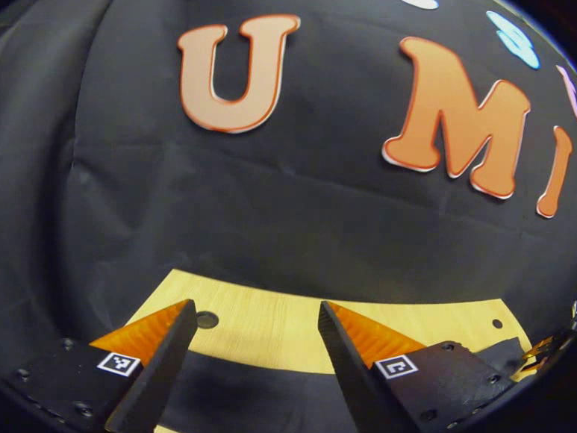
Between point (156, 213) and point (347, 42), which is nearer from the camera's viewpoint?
point (347, 42)

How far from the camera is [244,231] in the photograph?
0.575 meters

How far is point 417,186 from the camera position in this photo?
0.481 metres

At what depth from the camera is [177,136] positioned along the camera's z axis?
510mm

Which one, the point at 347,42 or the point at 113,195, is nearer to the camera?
the point at 347,42

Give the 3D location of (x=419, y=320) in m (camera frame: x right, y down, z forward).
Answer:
(0.367, 0.323, 0.529)

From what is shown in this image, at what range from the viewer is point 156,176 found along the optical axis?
550 millimetres

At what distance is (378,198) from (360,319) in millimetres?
425

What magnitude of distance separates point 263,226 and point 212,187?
164mm

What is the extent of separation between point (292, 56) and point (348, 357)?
0.557 meters

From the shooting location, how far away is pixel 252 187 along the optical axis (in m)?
0.532

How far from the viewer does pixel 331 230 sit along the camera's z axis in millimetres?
542

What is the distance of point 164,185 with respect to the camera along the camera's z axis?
21.96 inches

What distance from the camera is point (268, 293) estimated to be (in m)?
0.569

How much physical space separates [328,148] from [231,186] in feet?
0.783

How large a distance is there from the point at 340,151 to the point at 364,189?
10.4cm

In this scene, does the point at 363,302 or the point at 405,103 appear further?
the point at 363,302

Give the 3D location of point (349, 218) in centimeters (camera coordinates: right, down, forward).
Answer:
(13.8, 0.5, 52.5)

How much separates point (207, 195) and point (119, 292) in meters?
0.475

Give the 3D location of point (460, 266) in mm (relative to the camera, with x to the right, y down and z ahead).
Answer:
(466, 155, 505)

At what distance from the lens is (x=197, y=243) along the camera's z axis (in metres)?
0.610
